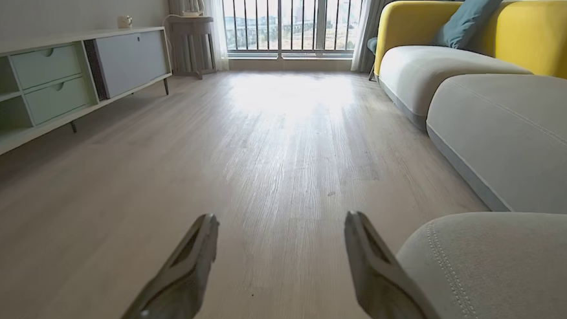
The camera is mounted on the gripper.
Could you figure out which of point 4,8 and point 238,8 is farther away? Use a full sentence. Of point 4,8 and point 238,8, the one sitting further away is point 238,8.
How far is point 92,268 from where the picture was taken, in feet? Tell me briefly. By my estimate, point 92,268 is 2.8 ft from the camera.
Tell me how far it is between point 92,268 and point 496,54. [feet] Use a full sentence. Measured in 3D, the distance from point 92,268 to point 496,54 is 7.5 ft.
For the log: distance between point 4,8 and point 12,79, in feet? Tell me briefly. The estimated distance from point 12,79 to point 4,8 is 2.0 ft.
Tell me how far it is between point 286,121 and point 238,8. [feet] Tell me briefly. distance from point 286,121 to point 238,8 is roughly 7.0 ft
Let me know the depth of point 12,79. [feet] Use a full sentence. In this image, the depth of point 12,79 is roughly 4.1 ft.
